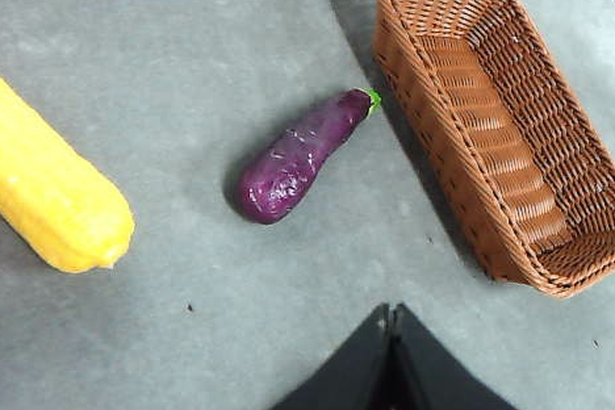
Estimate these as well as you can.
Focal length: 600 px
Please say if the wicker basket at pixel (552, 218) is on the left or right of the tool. Right
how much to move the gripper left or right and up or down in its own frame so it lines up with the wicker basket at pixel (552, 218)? Right by 14.4 centimeters / down by 12.8 centimeters
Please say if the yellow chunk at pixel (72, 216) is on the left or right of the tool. Left
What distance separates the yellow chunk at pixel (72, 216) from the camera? Approx. 26.1 centimeters
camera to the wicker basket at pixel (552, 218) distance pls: Approx. 53.4 centimeters
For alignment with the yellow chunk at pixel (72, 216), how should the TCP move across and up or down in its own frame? Left by 13.8 centimeters / down by 2.5 centimeters
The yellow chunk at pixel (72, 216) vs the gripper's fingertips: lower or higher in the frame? Higher
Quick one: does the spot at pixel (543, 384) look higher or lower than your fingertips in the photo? Lower
